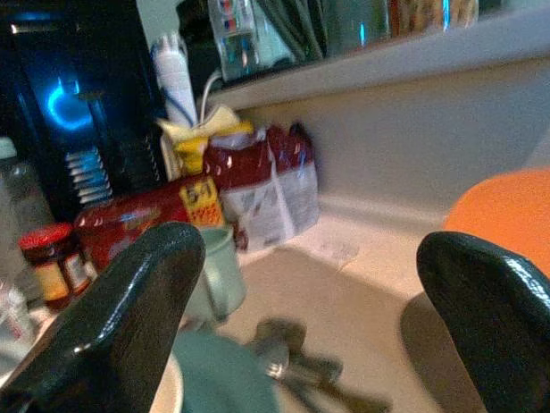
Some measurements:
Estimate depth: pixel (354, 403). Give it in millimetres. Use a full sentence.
From the look of it, pixel (354, 403) is 255 mm from the camera.

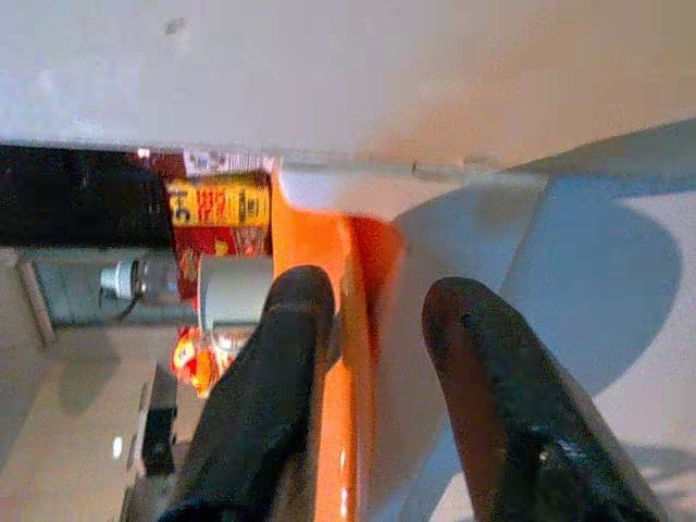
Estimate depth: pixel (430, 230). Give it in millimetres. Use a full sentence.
From the look of it, pixel (430, 230) is 114 mm from the camera.

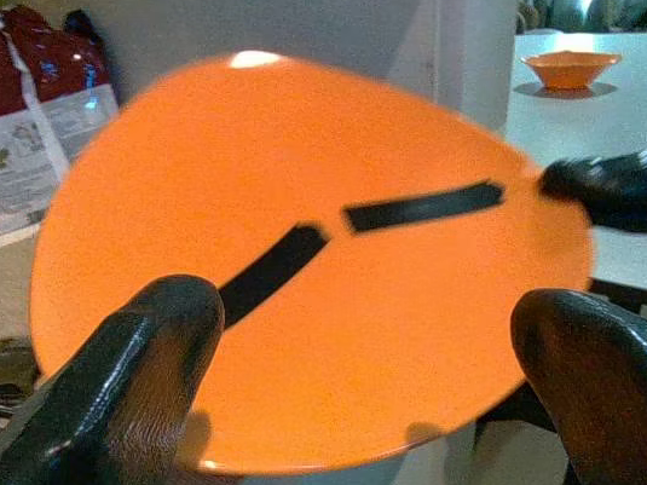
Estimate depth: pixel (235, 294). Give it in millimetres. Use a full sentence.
From the look of it, pixel (235, 294) is 196 mm from the camera.

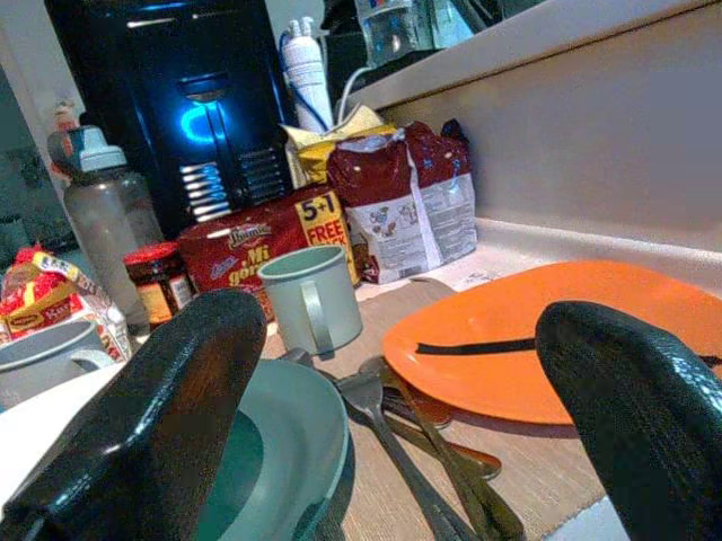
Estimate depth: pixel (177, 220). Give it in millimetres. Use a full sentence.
From the look of it, pixel (177, 220) is 636 mm from the camera.

